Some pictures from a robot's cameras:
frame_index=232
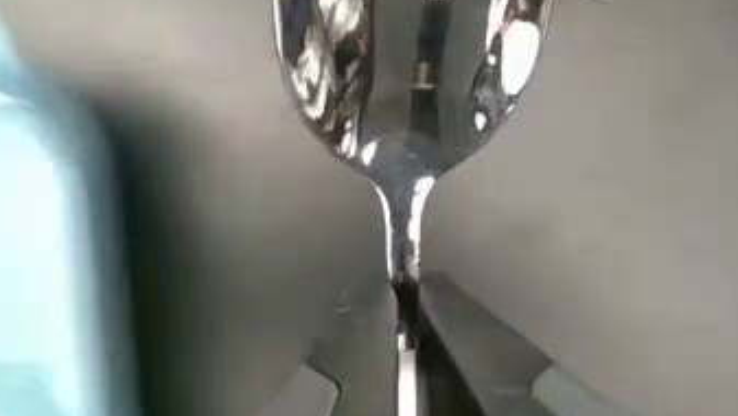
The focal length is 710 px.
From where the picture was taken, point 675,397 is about 7.5 inches away.
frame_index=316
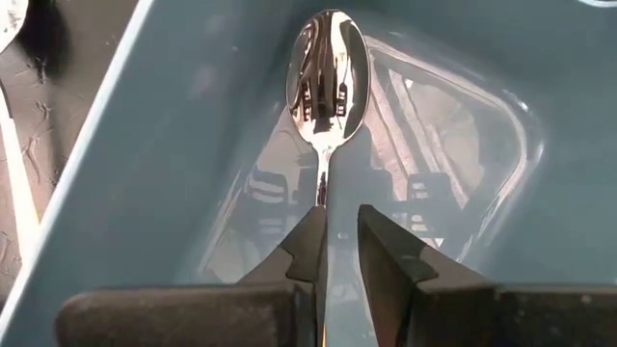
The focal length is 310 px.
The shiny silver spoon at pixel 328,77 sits 4.9 inches from the camera.
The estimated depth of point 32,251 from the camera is 2.8 inches.
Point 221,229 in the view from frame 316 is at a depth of 5.9 inches.
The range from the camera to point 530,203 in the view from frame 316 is 5.2 inches.
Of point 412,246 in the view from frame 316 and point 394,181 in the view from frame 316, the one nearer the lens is point 412,246 in the view from frame 316.
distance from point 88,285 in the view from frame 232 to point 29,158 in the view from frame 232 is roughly 1.5 inches
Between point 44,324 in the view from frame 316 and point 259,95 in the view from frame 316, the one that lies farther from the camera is point 259,95 in the view from frame 316.
